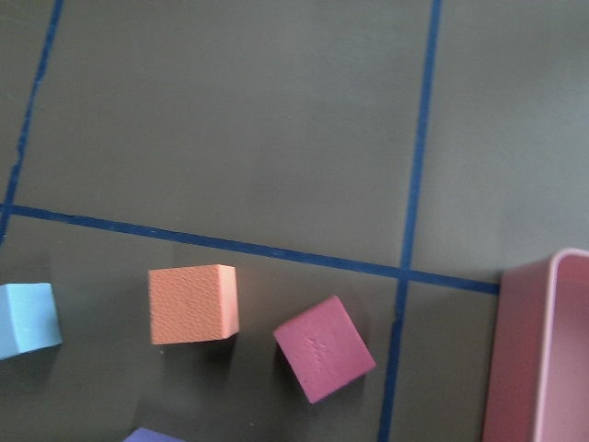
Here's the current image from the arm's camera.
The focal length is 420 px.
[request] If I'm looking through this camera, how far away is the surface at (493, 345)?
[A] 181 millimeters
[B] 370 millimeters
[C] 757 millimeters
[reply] [B] 370 millimeters
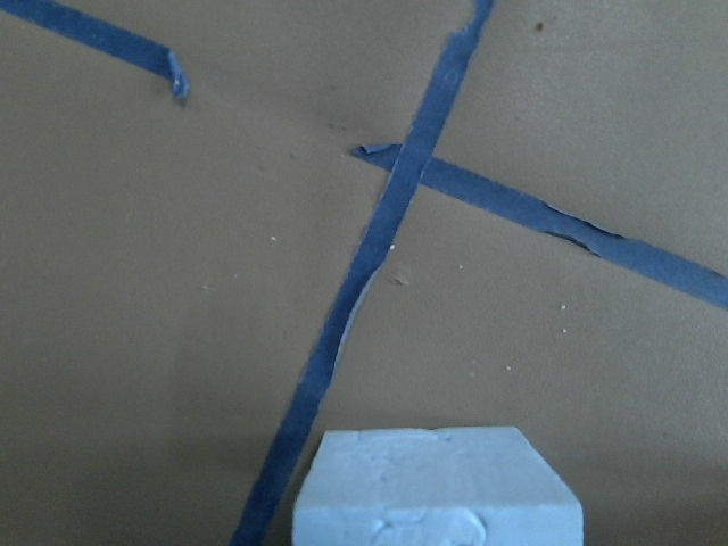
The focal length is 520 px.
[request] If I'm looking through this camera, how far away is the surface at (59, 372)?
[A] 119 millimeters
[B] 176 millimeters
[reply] [B] 176 millimeters
